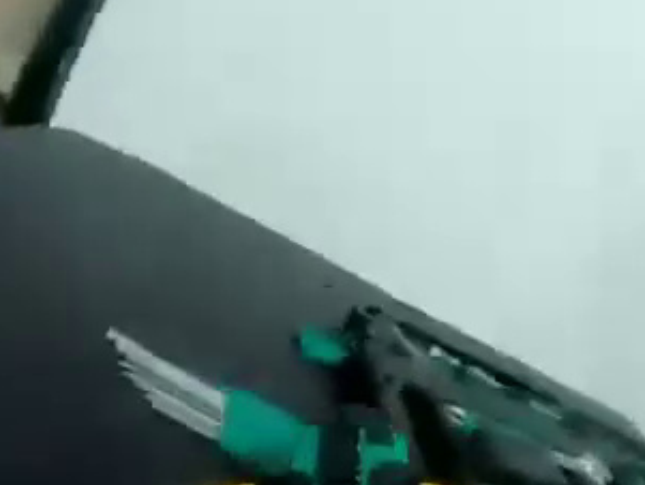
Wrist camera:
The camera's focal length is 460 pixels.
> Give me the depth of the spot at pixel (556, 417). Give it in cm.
38.5 cm
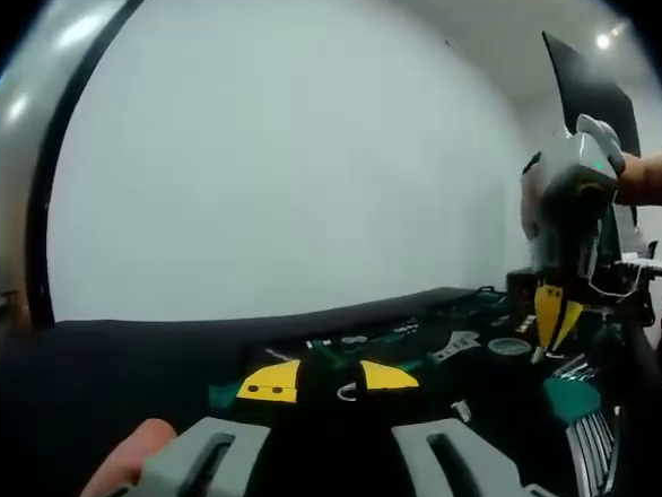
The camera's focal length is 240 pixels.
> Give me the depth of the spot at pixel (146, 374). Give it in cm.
18.0 cm
